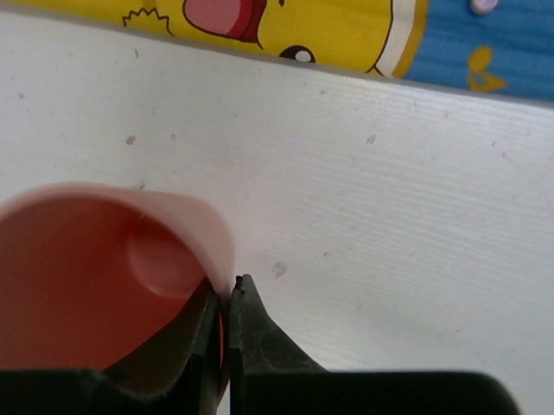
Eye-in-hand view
- more remote of pixel (18, 358) and pixel (164, 85): Pixel (164, 85).
- depth to pixel (350, 337): 0.256 m.
- depth of pixel (112, 342): 0.184 m.
- pixel (533, 131) distance from viewpoint: 0.240 m.
- pixel (262, 78) z distance from camera: 0.248 m.
- distance from camera to pixel (534, 180): 0.242 m.
